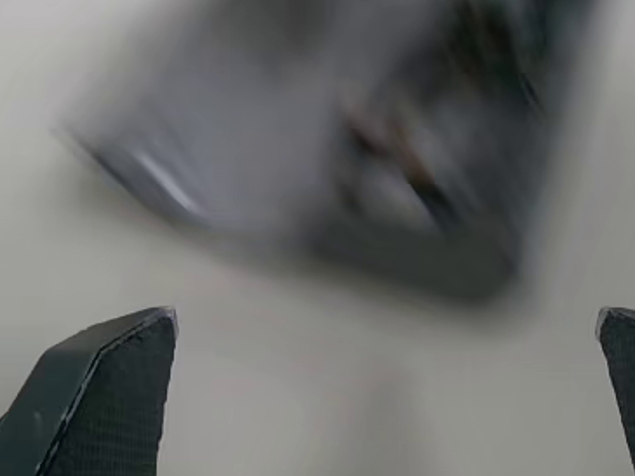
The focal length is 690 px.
how far away is the spot at (153,200) from the camera in this shot
Round it.
Approximately 8 in.

How far into the scene is the spot at (333,84), counting from the camera? Round it.
Looks like 9 in.

What distance separates the spot at (291,35) from the camera? Round it.
9 in, roughly.

What's the camera depth reading for the spot at (167,136)? Round it.
Close to 8 in.

